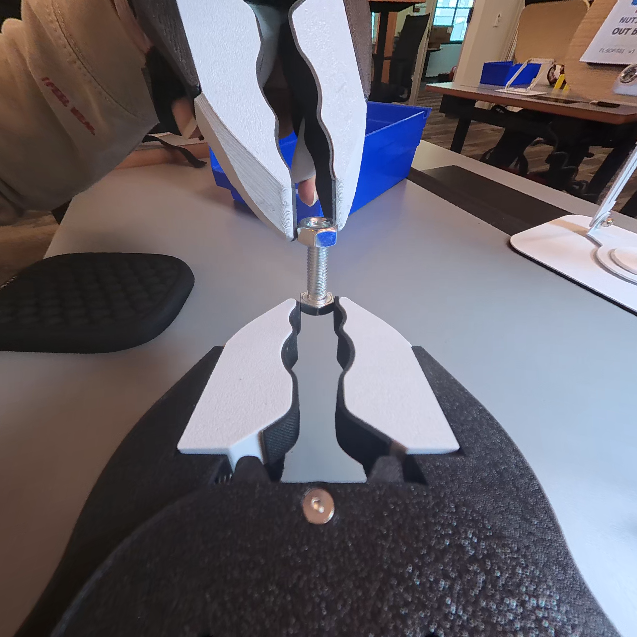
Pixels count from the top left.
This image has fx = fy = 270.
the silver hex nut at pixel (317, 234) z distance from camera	0.107 m.
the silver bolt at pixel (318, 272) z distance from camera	0.120 m.
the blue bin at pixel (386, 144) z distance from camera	0.369 m.
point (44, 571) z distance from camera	0.133 m.
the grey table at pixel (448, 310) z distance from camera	0.259 m.
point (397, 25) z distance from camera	3.474 m.
